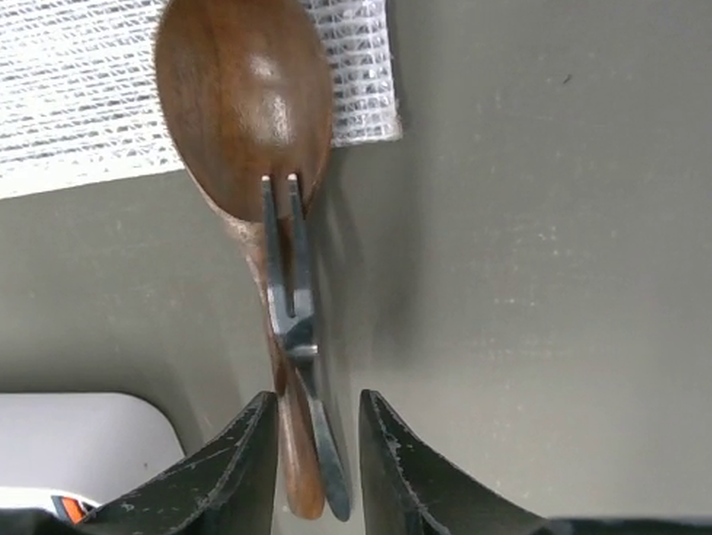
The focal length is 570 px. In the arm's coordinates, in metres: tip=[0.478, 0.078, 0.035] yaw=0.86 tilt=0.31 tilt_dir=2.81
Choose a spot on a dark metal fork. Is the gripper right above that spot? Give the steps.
Dark metal fork: at (291, 308)
Where the gripper would land: (318, 395)
Error right in the picture ≈ -0.006 m
Error up in the picture ≈ 0.029 m
Picture right, in the arm's axes = (cos(yaw), sin(yaw)) = (cos(0.86), sin(0.86)) = (0.652, 0.758)
Picture up, in the arm's axes = (-sin(yaw), cos(yaw)) = (-0.758, 0.652)
Move = error right × picture right + error up × picture up = -0.006 × (0.652, 0.758) + 0.029 × (-0.758, 0.652) = (-0.026, 0.014) m
New position = tip + move = (0.478, 0.078) + (-0.026, 0.014) = (0.452, 0.092) m
Length of the move = √((-0.026)² + 0.014²) = 0.030 m
Lined up (within 0.02 m)? 0.030 ≥ 0.02, so no
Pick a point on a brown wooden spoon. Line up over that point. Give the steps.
Brown wooden spoon: at (239, 56)
Where the gripper would land: (318, 395)
Error right in the picture ≈ -0.015 m
Error up in the picture ≈ 0.082 m
Picture right, in the arm's axes = (cos(yaw), sin(yaw)) = (cos(0.86), sin(0.86)) = (0.652, 0.758)
Picture up, in the arm's axes = (-sin(yaw), cos(yaw)) = (-0.758, 0.652)
Move = error right × picture right + error up × picture up = -0.015 × (0.652, 0.758) + 0.082 × (-0.758, 0.652) = (-0.072, 0.042) m
New position = tip + move = (0.478, 0.078) + (-0.072, 0.042) = (0.406, 0.120) m
Length of the move = √((-0.072)² + 0.042²) = 0.083 m
Lined up already (within 0.02 m)? 0.083 ≥ 0.02, so no
